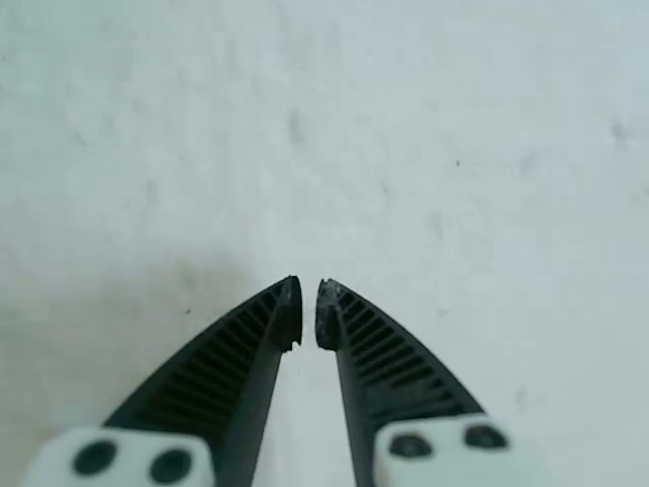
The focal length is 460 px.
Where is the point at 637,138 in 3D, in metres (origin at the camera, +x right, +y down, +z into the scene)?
(0.149, -0.046, 0.216)

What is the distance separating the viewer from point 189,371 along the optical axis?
0.094 metres

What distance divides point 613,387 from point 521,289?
0.193 feet

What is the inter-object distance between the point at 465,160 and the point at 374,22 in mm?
64

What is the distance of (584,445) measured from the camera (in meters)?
0.182

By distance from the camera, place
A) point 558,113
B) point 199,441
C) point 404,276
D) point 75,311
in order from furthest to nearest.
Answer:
point 558,113 → point 404,276 → point 75,311 → point 199,441

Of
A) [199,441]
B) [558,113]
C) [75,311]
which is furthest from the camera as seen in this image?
[558,113]

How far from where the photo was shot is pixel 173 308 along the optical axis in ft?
0.457

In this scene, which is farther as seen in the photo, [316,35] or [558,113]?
[558,113]

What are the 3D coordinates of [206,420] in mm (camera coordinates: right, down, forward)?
(-20, 33, 84)

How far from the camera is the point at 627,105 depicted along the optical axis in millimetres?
217

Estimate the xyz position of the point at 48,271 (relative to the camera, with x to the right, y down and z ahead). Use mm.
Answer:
(-76, 10, 130)

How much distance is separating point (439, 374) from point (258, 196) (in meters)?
0.085

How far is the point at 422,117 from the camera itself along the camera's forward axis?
17.9cm

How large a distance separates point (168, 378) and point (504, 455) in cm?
6.2

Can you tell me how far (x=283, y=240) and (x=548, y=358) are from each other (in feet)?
0.380

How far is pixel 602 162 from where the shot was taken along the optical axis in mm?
206

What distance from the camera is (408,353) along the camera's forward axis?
0.099 meters

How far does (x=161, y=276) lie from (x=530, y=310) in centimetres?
13.9

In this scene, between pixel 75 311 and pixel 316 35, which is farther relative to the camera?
pixel 316 35

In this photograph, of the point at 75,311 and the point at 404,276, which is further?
the point at 404,276

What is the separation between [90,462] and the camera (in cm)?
7.1

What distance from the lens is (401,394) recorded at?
88 millimetres
